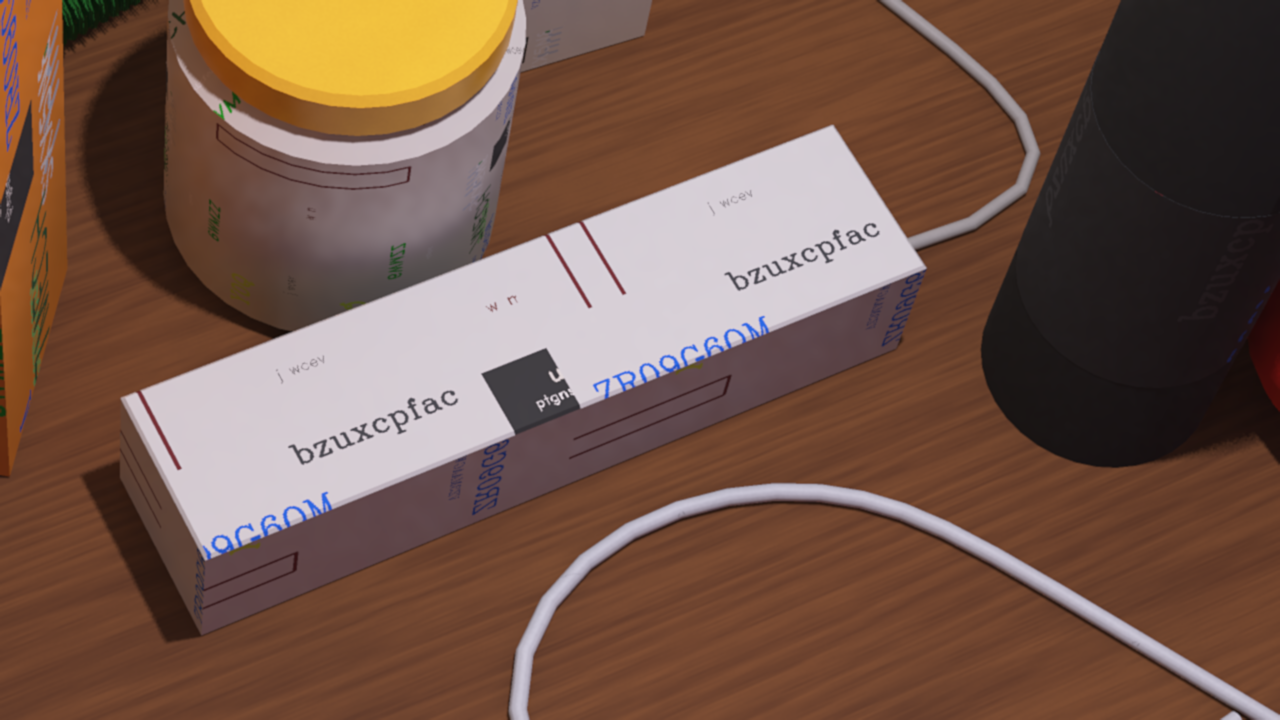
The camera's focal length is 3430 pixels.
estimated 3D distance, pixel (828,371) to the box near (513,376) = 3.7 inches
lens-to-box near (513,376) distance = 31.5 inches
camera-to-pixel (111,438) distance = 32.4 inches
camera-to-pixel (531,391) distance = 31.5 inches
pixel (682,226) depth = 32.6 inches
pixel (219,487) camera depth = 30.5 inches
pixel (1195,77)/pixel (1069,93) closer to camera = pixel (1195,77)
